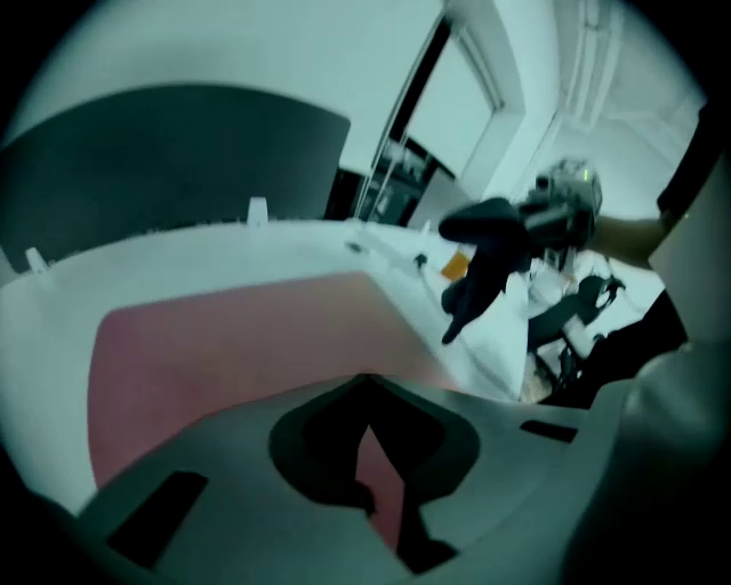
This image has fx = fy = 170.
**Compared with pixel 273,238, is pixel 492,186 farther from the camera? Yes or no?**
yes

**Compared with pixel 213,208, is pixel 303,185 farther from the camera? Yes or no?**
yes

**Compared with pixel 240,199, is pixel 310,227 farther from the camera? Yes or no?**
yes

